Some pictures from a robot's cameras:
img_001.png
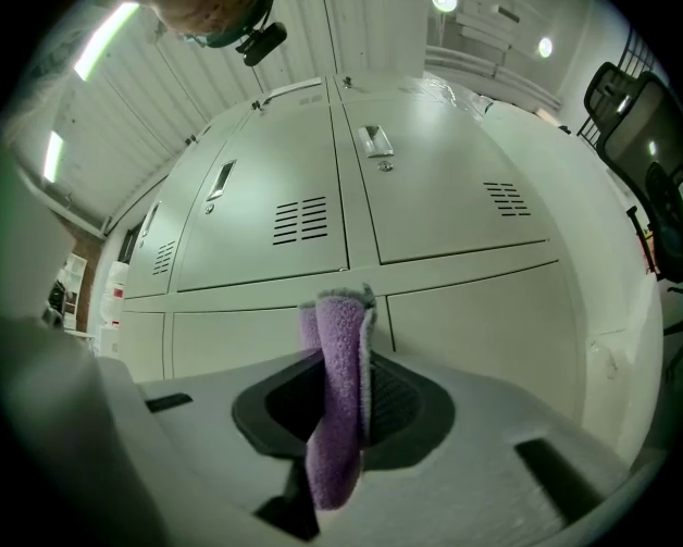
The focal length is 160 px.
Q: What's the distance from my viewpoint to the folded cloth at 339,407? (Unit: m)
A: 0.086 metres
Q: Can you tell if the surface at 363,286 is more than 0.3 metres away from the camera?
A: no
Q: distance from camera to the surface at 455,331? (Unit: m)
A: 0.127 metres
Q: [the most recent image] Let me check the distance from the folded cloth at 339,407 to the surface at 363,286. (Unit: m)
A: 0.094 metres
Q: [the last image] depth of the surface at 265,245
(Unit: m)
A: 0.183 metres
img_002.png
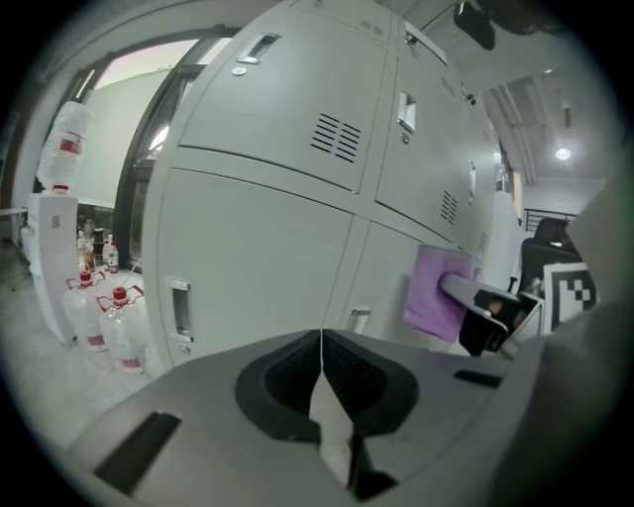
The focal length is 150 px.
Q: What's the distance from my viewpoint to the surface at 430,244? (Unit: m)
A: 0.264 metres
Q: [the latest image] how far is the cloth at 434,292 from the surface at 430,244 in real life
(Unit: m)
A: 0.141 metres
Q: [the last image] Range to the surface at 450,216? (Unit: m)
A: 0.271 metres
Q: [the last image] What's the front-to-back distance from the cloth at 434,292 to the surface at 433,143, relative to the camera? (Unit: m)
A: 0.057 metres
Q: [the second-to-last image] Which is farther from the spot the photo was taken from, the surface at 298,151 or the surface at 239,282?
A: the surface at 298,151
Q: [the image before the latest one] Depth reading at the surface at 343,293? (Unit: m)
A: 0.096 metres
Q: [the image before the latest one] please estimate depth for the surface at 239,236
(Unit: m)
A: 0.194 metres
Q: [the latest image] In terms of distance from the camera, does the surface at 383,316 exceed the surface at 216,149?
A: yes
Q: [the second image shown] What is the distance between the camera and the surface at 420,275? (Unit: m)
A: 0.184 metres
